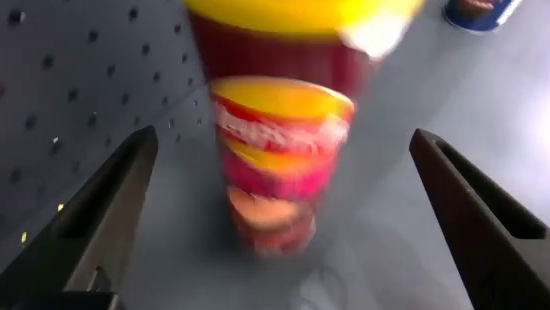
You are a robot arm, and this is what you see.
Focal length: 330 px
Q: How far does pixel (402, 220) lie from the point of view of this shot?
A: 25 cm
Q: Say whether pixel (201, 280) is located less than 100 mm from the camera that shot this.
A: no
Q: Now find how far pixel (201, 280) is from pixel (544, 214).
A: 26 cm
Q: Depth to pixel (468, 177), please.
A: 10 cm
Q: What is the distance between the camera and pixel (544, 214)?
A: 25 cm
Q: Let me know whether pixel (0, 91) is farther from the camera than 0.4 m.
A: no
